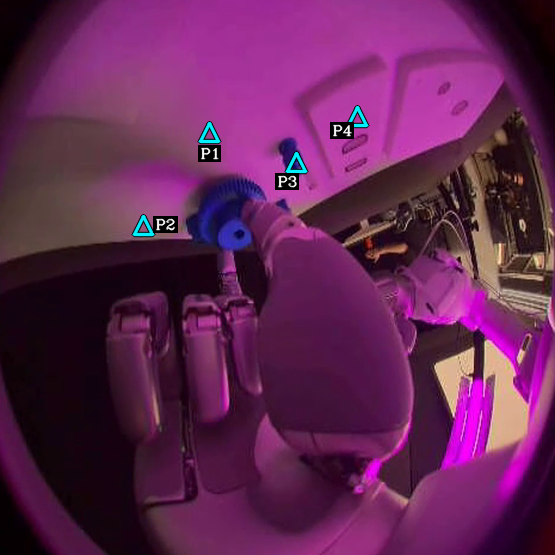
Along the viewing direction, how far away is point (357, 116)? 8.0 centimetres.
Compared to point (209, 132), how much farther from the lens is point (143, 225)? 3.9 centimetres.
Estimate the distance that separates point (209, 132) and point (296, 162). 5.9 centimetres.
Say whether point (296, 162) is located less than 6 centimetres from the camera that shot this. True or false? False.
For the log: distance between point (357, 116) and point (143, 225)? 17.8 centimetres.
